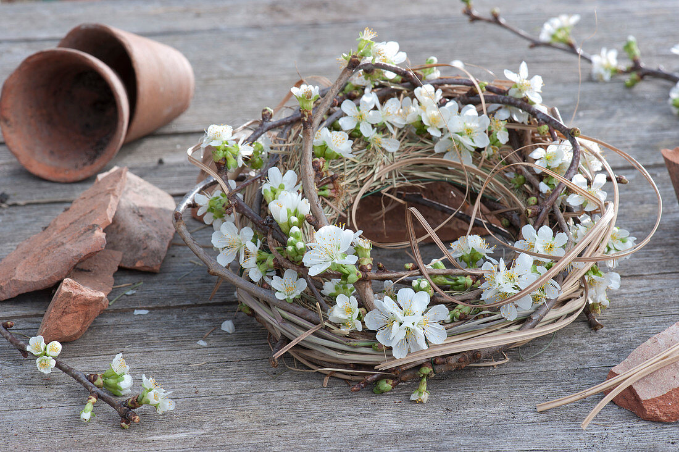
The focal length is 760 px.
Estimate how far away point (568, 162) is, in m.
0.34
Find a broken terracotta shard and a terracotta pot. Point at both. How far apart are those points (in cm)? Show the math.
Broken terracotta shard: pixel (142, 225), depth ≈ 38.7 cm
Terracotta pot: pixel (139, 73), depth ≈ 45.1 cm
Offset across the image ≈ 9.2 cm
Depth offset = 45.1 − 38.7 = 6.4 cm
Distance = √(offset across the image² + depth offset²) = √(9.2² + 6.4²) = 11.2 cm
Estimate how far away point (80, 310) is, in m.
0.34
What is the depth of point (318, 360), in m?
0.32
